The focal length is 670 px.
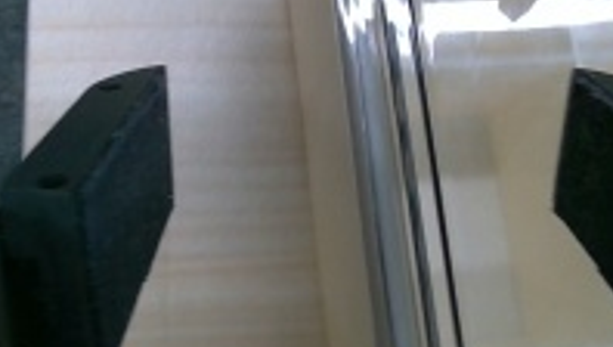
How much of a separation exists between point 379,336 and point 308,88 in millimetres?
94

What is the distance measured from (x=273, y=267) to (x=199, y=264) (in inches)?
0.76

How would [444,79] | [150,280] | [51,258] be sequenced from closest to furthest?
[51,258], [444,79], [150,280]

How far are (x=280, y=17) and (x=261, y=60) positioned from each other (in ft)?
0.048

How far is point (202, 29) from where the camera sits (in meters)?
0.189

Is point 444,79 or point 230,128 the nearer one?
point 444,79

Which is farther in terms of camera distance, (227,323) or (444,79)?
(227,323)

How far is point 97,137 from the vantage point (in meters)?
0.082

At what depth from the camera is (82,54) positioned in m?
0.182

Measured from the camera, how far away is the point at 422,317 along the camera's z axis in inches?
3.93

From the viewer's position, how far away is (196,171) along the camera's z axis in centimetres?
18.2

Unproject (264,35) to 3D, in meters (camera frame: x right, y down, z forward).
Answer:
(-0.012, -0.040, 0.192)

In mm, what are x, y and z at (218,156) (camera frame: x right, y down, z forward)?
(-24, -5, 183)

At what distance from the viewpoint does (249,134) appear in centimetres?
18.6

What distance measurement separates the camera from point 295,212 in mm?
185

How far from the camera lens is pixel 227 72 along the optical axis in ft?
0.617

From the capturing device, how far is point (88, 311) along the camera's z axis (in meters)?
0.076

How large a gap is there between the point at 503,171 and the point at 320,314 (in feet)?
0.204

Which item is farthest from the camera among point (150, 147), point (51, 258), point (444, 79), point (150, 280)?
point (150, 280)

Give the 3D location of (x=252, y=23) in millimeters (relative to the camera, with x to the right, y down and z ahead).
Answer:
(-16, -43, 192)

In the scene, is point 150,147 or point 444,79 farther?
point 444,79

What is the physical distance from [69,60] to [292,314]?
3.56 inches
